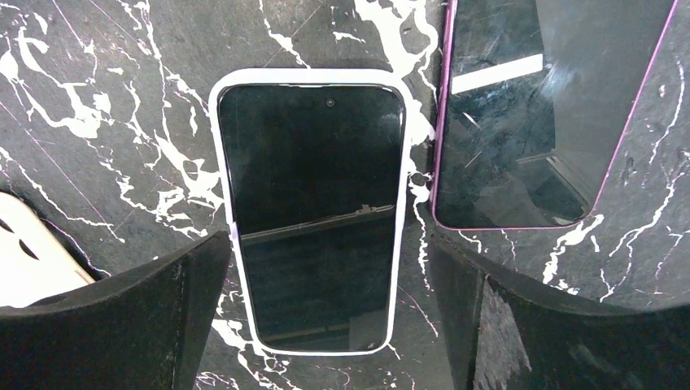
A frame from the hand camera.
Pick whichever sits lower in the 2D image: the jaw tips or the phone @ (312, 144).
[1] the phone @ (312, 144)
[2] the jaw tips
2
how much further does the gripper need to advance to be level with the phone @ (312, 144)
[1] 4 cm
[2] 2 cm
2
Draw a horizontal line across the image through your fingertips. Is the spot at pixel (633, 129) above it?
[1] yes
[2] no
1
